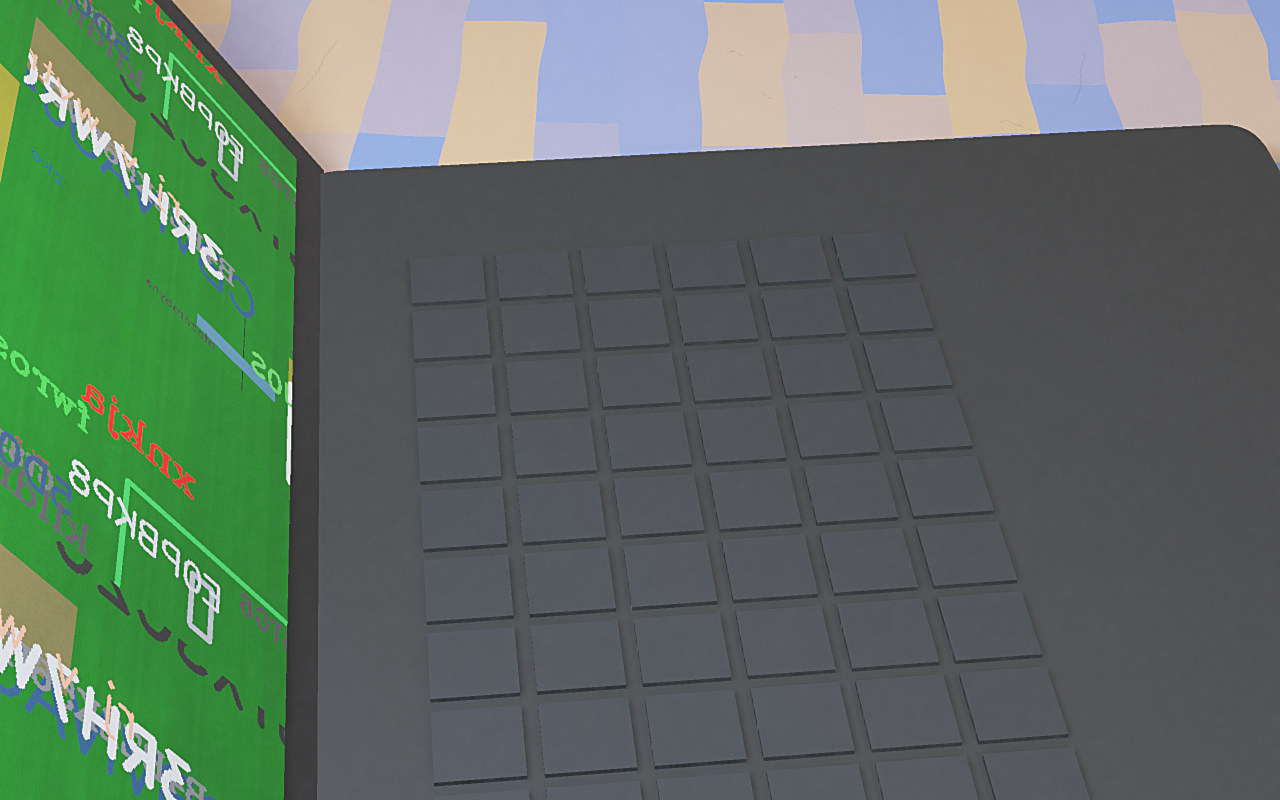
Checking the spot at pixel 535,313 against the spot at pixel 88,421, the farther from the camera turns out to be the spot at pixel 535,313.
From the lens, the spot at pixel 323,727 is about 38.5 centimeters away.
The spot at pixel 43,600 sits 32.7 centimeters from the camera.
